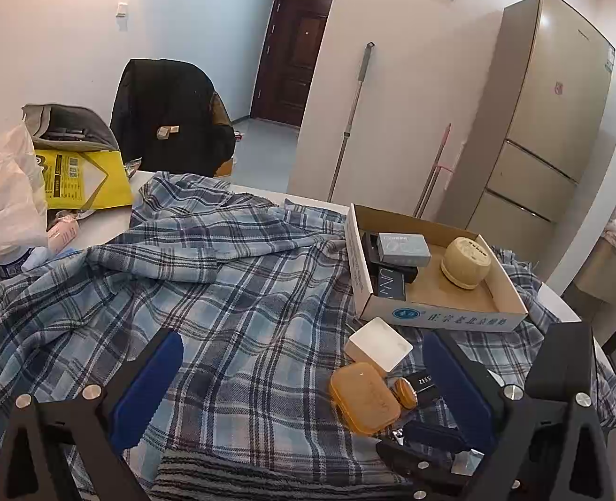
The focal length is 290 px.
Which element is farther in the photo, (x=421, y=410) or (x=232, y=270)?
(x=232, y=270)

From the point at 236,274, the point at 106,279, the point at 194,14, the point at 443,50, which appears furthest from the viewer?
the point at 194,14

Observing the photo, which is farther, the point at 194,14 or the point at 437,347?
the point at 194,14

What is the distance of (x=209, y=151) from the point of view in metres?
1.307

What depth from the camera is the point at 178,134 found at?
1.181m

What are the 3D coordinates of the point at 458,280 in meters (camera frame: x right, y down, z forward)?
(0.215, 0.044, 0.371)

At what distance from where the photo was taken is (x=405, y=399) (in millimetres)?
203

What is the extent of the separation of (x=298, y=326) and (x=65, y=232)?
0.294 m

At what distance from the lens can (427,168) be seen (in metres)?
1.566

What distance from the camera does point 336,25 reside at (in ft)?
4.001

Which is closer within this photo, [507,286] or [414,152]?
[507,286]

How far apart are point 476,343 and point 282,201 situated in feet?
1.176

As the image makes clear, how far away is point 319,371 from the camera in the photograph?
9.15 inches

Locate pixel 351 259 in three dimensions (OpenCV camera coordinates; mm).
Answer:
(54, 11, 352)

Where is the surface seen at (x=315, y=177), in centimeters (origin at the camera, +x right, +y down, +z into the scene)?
(4.8, -44.1, 172.0)

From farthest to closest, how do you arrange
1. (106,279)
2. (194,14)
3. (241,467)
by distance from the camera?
(194,14) > (106,279) > (241,467)

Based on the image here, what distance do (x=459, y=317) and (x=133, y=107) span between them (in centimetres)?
144.5

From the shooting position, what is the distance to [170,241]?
0.300 m

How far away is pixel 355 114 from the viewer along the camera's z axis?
1.479 meters

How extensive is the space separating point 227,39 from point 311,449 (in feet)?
11.541

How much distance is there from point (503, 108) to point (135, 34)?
88.15 inches

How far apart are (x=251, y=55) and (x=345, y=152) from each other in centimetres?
287.8

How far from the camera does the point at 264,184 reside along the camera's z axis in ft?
7.456
